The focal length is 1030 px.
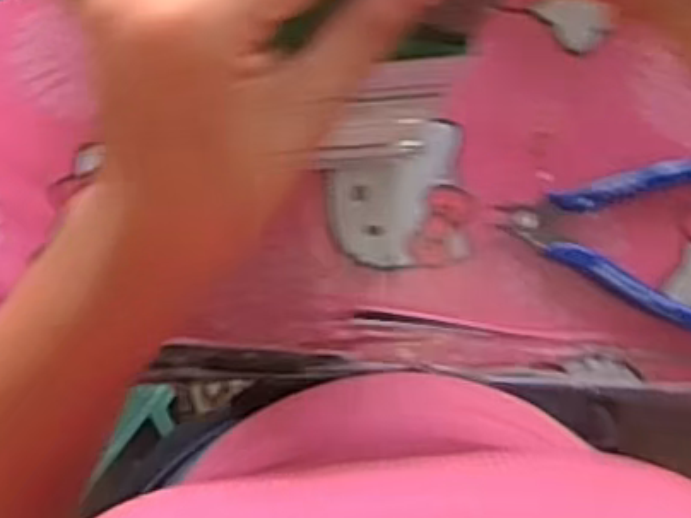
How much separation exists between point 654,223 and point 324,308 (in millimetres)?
173

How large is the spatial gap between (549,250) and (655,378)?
0.276ft

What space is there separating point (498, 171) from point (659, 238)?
88mm

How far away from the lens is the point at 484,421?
1.263 ft

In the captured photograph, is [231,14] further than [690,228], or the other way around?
[690,228]

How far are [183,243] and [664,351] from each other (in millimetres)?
324

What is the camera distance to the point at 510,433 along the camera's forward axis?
1.243ft

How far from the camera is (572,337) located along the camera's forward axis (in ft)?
1.73

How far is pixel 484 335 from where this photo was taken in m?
0.53

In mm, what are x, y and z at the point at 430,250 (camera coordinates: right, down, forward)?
(43, -4, 526)

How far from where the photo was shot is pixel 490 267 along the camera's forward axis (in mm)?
525

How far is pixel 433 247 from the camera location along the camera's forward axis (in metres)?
0.53

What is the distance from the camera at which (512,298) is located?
20.71 inches

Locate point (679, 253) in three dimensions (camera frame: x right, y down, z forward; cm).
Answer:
(17.0, -0.2, 53.0)

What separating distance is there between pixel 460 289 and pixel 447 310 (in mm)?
13

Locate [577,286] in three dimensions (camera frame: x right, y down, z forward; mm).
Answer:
(118, 14, 529)

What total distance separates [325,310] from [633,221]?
0.16 meters

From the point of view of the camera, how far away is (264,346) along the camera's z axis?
1.684 feet

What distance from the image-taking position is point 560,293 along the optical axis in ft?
1.73
